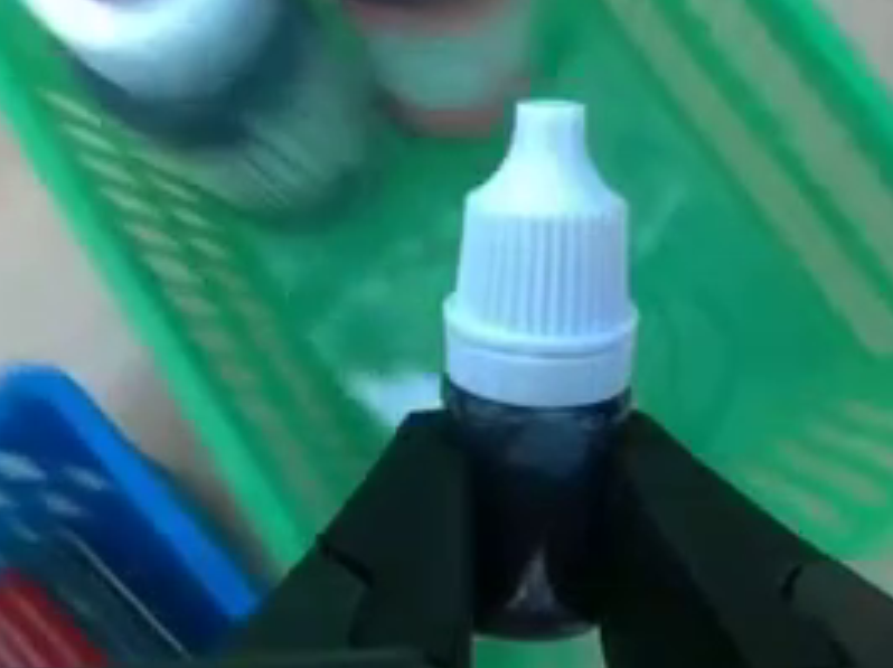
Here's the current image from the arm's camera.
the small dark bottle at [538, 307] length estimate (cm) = 4.6
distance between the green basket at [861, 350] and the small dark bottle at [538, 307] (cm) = 13.1
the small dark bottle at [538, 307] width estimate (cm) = 1.5
